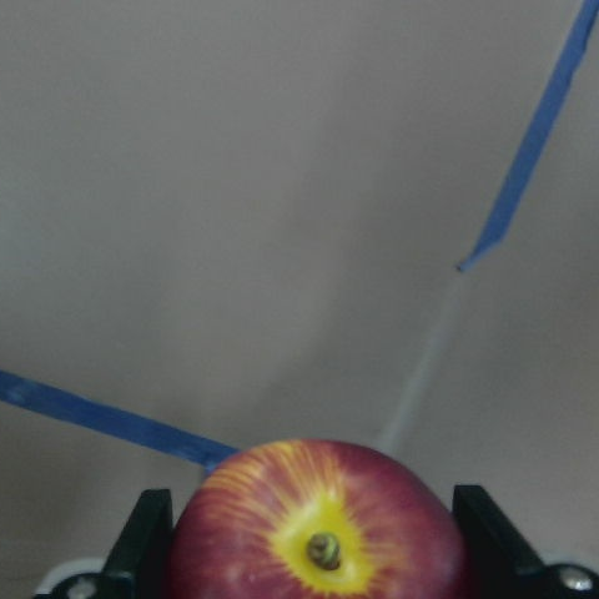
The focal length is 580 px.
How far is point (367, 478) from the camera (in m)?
0.140
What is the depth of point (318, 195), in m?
0.210
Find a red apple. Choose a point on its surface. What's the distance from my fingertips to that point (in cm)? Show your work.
Where the fingertips would meet: pixel (309, 509), depth: about 16.0 cm
Red apple: pixel (306, 518), depth: about 13.3 cm
Forward = object depth - fingertip depth = 13.3 - 16.0 = -2.7 cm
Right of the fingertips: about -0.3 cm
Down from the fingertips: about -0.8 cm
Distance = sqrt(forward^2 + right^2 + down^2) = sqrt((-2.7)^2 + (-0.3)^2 + (-0.8)^2) = 2.8 cm
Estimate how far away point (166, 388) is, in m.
0.205
